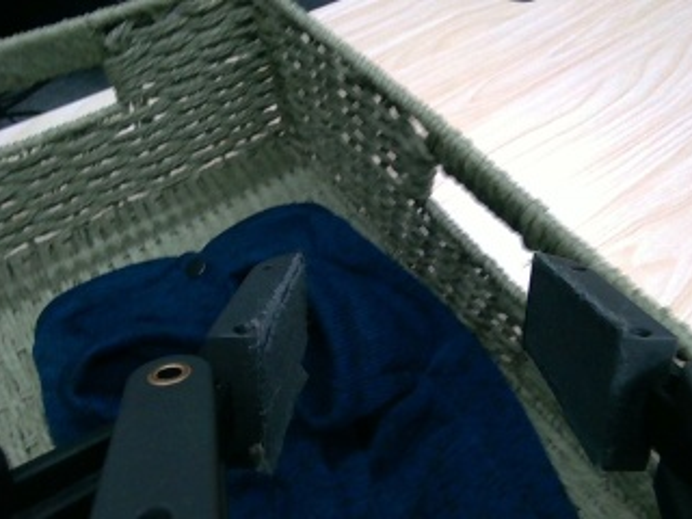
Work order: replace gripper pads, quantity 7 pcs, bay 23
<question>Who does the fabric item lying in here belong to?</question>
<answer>The photo can't tell me who owns it.</answer>
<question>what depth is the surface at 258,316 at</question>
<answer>The depth is 79 mm.</answer>
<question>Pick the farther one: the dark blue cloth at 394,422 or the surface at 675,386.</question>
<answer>The dark blue cloth at 394,422 sits farther back.</answer>
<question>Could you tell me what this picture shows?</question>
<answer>A dark blue piece of cloth lies in a greenish woven basket on a light wood-grain surface, with two dark gripper jaws reaching in over it.</answer>
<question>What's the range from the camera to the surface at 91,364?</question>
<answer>Close to 183 mm.</answer>
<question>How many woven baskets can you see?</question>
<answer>Just one</answer>
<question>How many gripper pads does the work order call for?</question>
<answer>7 pcs</answer>
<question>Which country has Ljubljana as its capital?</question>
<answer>Slovenia</answer>
